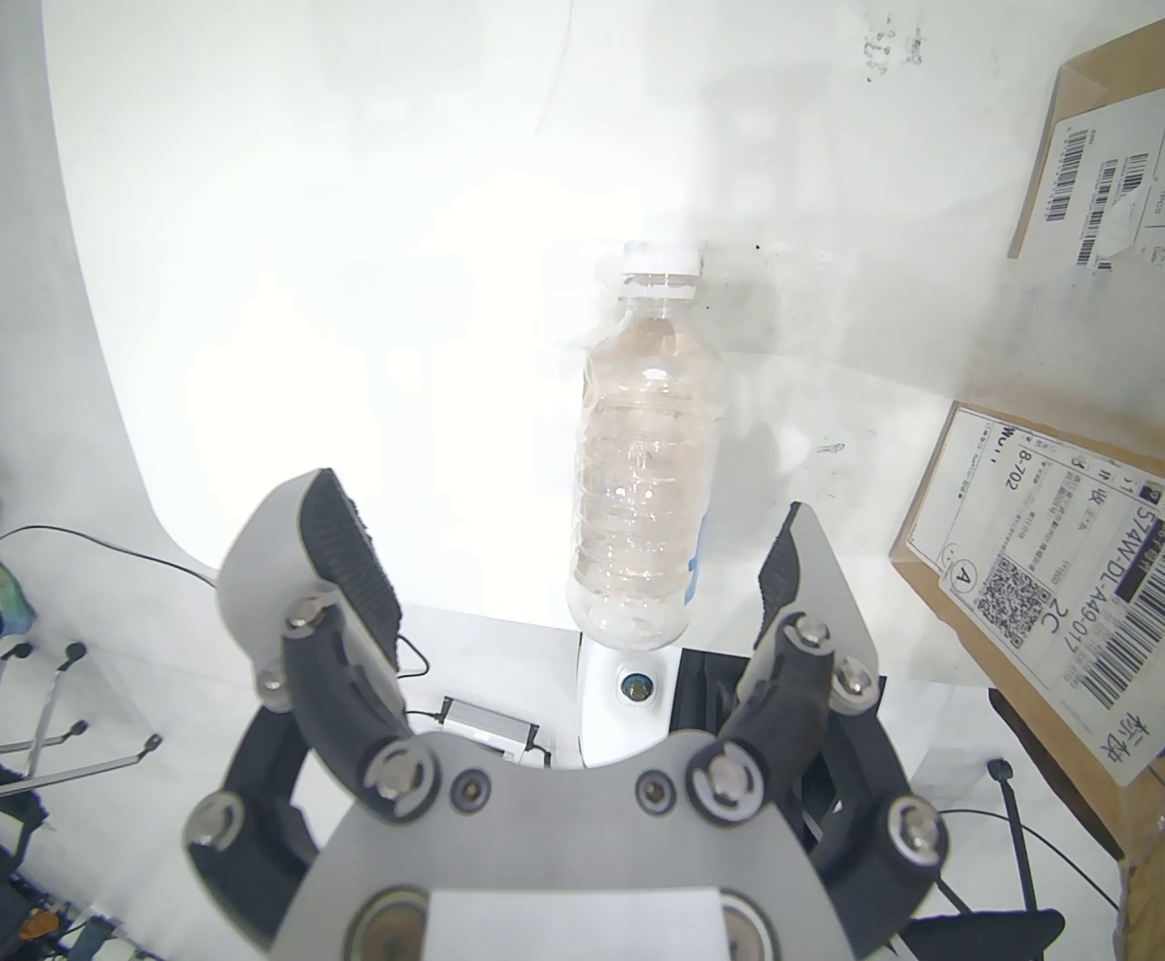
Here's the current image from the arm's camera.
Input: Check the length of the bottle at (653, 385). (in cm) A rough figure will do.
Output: 17 centimeters
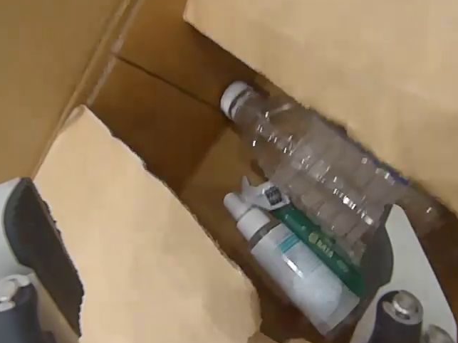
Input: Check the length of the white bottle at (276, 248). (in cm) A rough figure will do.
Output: 13 centimeters
